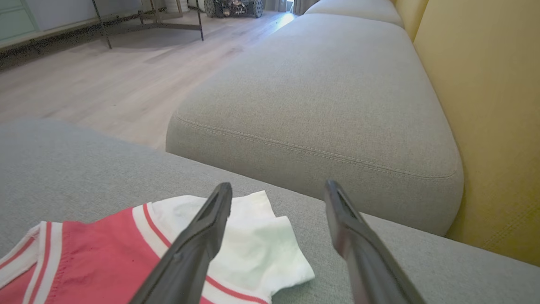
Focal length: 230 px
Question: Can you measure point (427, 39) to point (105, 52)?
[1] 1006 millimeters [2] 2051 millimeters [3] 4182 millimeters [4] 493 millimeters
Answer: 2

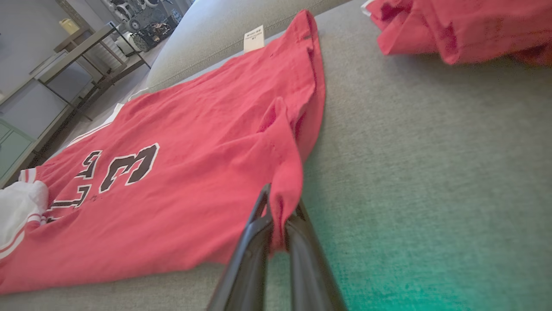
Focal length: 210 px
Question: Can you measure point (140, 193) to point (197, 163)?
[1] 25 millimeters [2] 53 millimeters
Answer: 2

